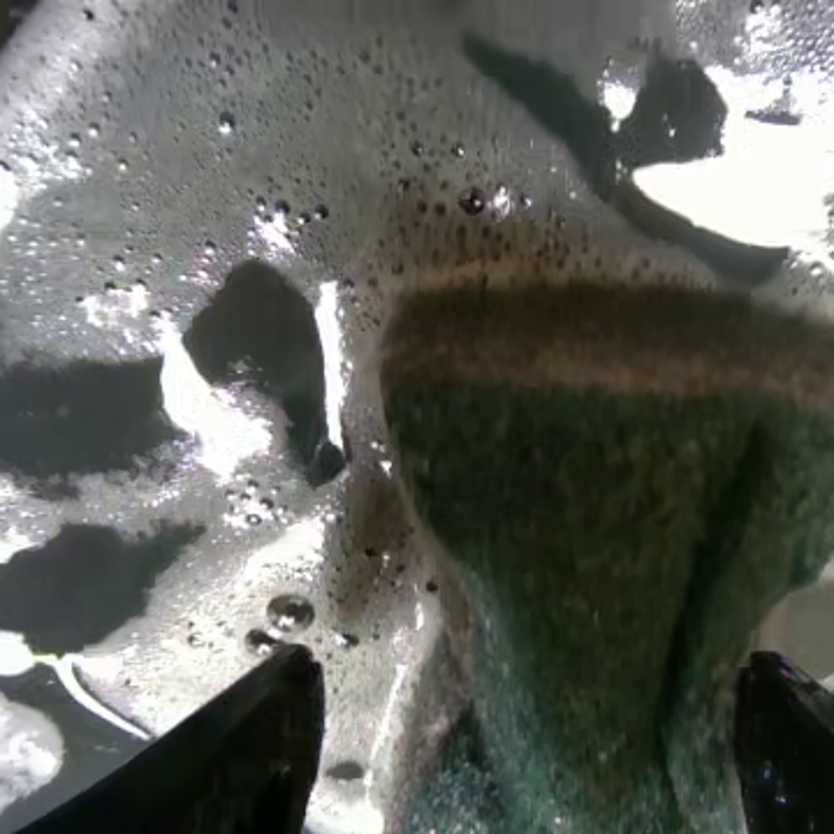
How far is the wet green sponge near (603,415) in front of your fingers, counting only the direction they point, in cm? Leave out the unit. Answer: 0.6
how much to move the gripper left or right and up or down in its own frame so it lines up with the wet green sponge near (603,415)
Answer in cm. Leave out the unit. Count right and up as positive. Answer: [0.9, 3.5]
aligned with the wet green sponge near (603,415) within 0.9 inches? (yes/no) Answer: no
